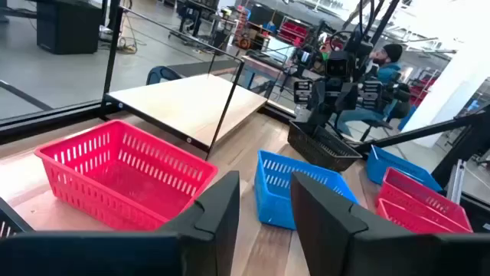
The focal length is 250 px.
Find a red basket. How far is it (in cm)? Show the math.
Pixel: (123, 175)
Endpoints: (98, 219), (141, 131)
Apparent size = sqrt((141 - 98)**2 + (219 - 131)**2) = 98 px
Physical size ~ 11.8 cm
Distance from the camera = focal length * physical size / apparent size = 250 * 11.8 / 98 = 30.1 cm
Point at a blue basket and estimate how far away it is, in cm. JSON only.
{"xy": [276, 165], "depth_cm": 41.2}
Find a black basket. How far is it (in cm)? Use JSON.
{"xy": [14, 225], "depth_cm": 17.8}
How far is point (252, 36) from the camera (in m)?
3.104
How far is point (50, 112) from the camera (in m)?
0.357
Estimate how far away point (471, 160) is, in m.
0.752
